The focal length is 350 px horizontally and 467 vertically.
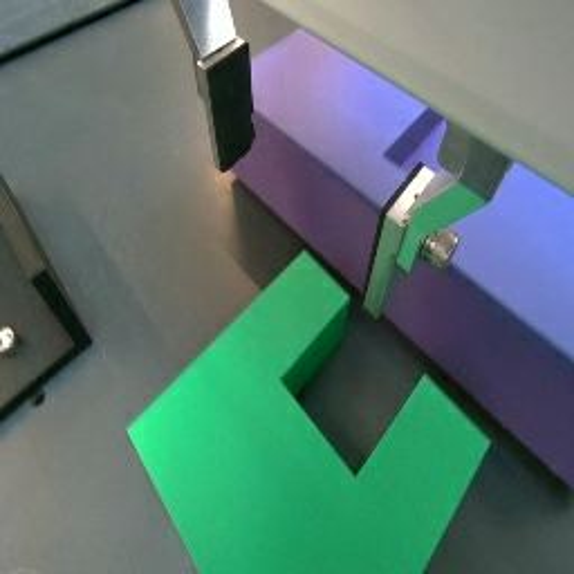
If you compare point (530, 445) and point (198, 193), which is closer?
point (530, 445)

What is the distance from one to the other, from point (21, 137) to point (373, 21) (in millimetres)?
300

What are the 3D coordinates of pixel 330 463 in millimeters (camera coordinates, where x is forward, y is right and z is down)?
(129, 19, 49)

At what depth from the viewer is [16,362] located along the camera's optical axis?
175 millimetres

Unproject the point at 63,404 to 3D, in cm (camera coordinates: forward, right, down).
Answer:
(17.1, -10.7, 4.4)

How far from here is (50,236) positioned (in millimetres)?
222

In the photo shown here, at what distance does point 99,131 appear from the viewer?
0.272 metres

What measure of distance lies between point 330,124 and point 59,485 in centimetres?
18.3

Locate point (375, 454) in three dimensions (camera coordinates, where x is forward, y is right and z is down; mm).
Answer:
(130, 36, 47)

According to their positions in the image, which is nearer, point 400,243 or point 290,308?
point 400,243

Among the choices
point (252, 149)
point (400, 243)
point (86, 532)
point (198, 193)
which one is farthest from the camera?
point (198, 193)

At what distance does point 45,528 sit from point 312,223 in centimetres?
16.5

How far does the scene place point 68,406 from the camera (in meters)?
0.171

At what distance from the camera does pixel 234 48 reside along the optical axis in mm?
146

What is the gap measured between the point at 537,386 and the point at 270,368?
0.347 feet

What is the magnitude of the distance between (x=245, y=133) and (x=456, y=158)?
0.105 meters

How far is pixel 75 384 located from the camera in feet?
0.578

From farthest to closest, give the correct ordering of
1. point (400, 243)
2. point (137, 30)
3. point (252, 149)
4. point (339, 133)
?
1. point (137, 30)
2. point (252, 149)
3. point (339, 133)
4. point (400, 243)

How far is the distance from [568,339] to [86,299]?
22.8 centimetres

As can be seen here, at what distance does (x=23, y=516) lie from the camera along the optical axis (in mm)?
149

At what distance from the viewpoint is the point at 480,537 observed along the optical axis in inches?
5.67

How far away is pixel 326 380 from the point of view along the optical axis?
17.6 centimetres

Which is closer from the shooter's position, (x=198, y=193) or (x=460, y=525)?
(x=460, y=525)
